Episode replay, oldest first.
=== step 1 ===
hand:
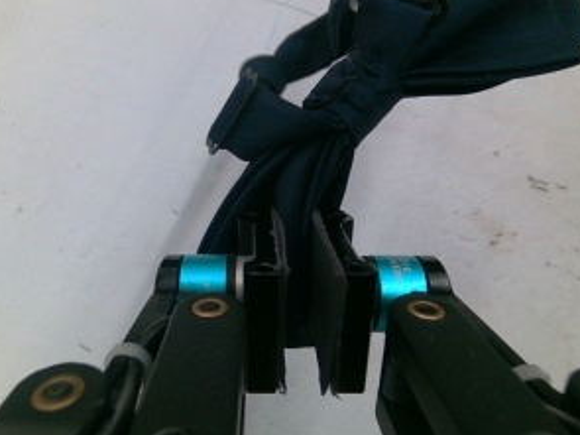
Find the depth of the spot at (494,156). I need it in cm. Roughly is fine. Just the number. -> 20
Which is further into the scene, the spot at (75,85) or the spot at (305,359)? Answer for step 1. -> spot at (75,85)
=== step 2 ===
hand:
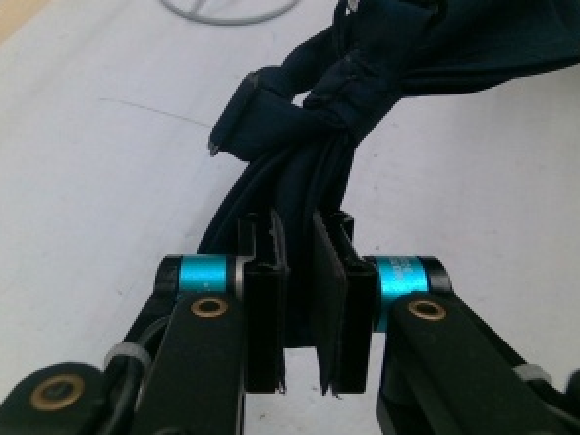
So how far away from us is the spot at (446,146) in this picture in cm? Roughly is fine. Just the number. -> 30
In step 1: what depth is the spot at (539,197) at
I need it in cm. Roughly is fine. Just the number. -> 19
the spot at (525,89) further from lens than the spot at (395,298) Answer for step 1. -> yes
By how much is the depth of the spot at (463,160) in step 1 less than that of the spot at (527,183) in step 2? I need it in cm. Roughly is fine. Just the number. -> 9
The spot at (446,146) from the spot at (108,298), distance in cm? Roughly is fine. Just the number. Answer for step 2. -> 23
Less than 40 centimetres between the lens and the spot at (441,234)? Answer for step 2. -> yes
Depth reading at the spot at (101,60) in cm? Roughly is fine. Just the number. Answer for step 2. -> 32
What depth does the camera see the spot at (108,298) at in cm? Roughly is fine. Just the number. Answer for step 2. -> 22
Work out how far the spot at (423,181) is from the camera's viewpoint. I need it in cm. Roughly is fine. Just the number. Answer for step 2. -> 28
